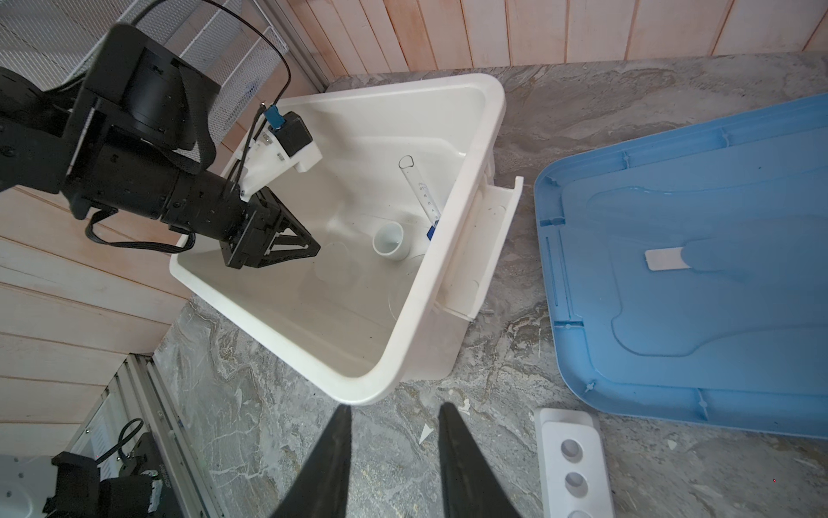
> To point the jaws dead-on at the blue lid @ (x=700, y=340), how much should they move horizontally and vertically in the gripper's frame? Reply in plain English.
Aligning the claw with the blue lid @ (x=700, y=340) in the tool frame takes 24.4 cm to the right and 7.2 cm down.
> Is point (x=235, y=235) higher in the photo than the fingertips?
Yes.
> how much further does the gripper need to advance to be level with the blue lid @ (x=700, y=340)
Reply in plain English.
The gripper's remaining advance to be level with the blue lid @ (x=700, y=340) is 11.0 cm.
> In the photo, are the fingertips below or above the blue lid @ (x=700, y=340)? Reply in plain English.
The fingertips appear below the blue lid @ (x=700, y=340) in the photo.
